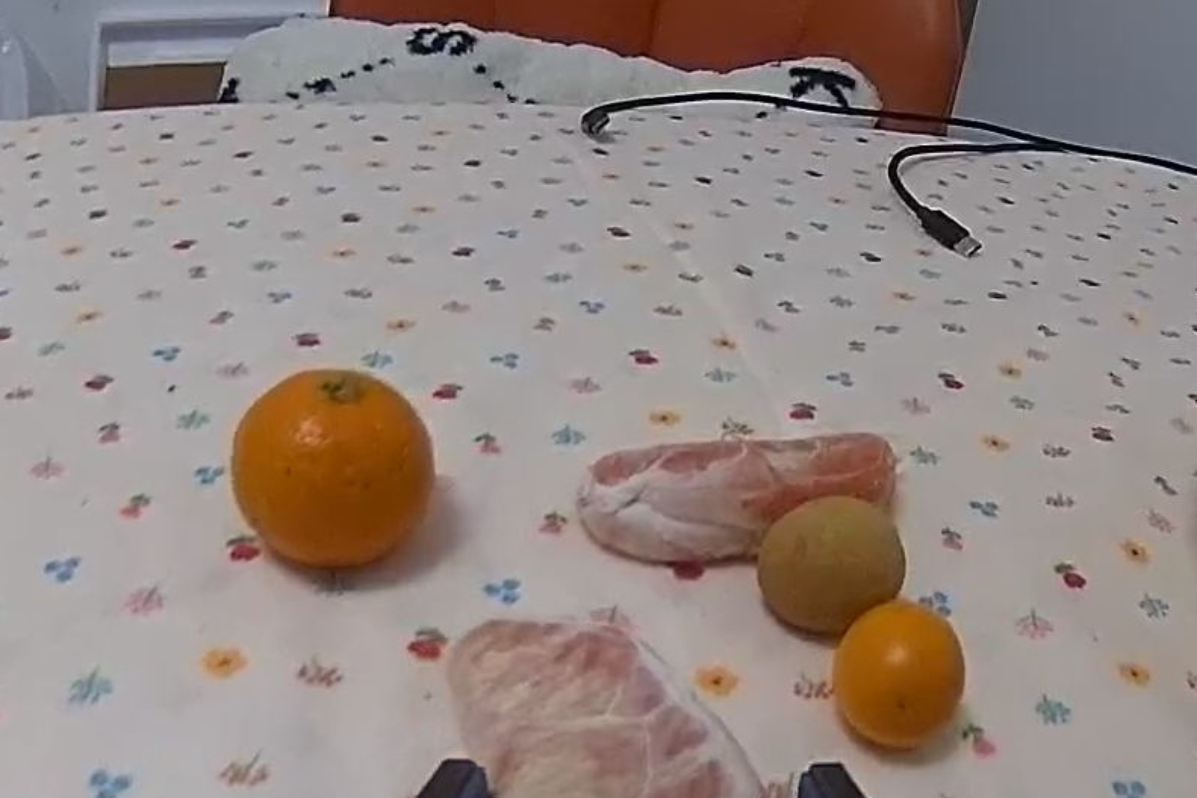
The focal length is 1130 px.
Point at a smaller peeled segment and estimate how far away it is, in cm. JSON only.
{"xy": [692, 498], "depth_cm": 21.7}
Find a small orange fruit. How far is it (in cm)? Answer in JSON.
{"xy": [330, 450], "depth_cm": 19.5}
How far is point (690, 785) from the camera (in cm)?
14.7
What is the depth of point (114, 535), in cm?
20.9
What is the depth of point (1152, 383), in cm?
33.1
